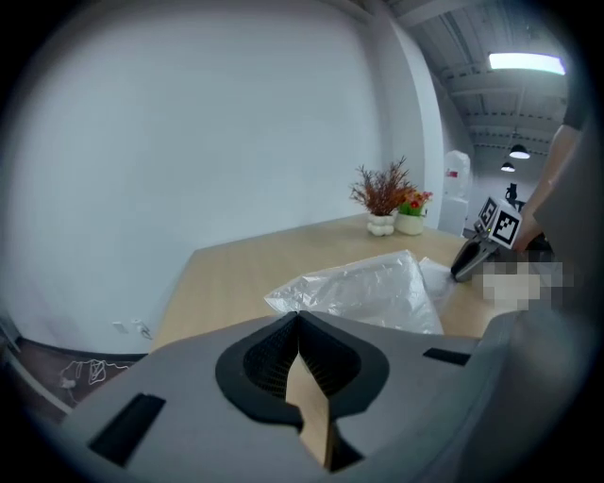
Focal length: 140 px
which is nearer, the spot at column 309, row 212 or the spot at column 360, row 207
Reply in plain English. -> The spot at column 309, row 212 is nearer.
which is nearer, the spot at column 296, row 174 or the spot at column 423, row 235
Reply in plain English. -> The spot at column 423, row 235 is nearer.
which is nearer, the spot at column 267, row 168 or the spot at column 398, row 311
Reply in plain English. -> The spot at column 398, row 311 is nearer.
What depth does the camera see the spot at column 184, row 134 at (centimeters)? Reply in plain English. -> 43.1 cm, roughly.
